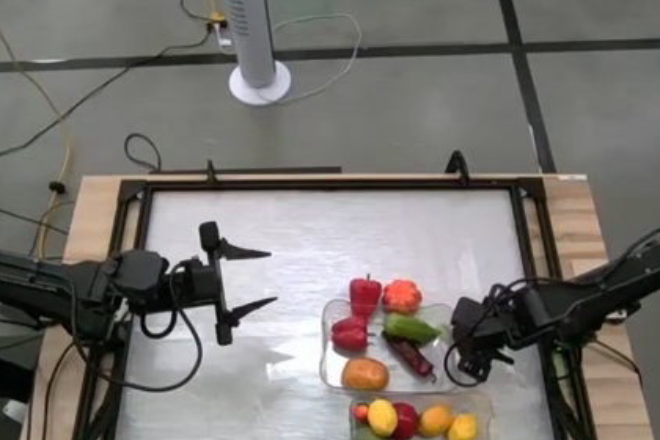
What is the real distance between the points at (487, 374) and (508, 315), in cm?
15.5
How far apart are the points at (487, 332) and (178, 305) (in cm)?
46.8
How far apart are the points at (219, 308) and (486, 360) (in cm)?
47.8
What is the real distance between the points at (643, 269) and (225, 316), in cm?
59.4
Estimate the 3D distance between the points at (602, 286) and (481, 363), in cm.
25.7
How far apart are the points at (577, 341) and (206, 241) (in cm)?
67.7
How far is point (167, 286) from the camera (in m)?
0.723
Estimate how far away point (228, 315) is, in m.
0.738
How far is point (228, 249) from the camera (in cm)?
74.5
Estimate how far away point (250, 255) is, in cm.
76.3
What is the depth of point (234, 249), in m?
0.755
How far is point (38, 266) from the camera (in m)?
0.711
